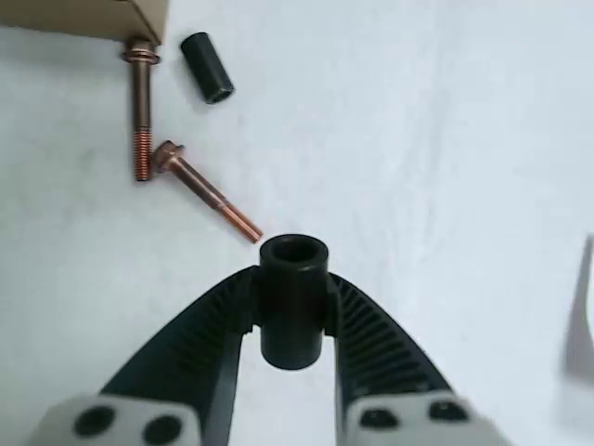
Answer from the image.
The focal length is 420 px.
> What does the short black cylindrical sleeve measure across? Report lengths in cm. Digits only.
1.8
